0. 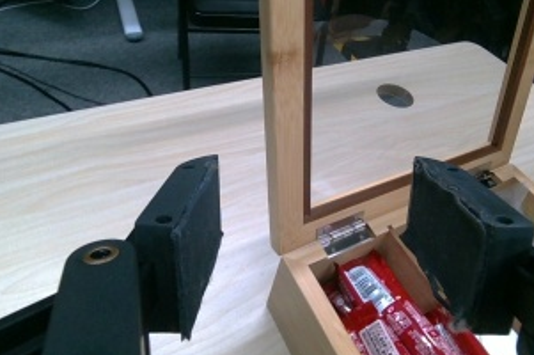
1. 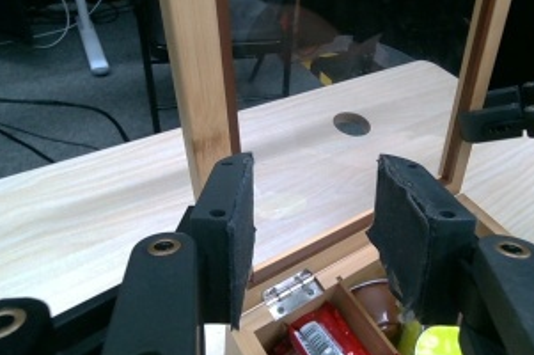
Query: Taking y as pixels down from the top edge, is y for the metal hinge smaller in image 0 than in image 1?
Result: yes
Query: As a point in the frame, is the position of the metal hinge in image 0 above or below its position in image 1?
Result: above
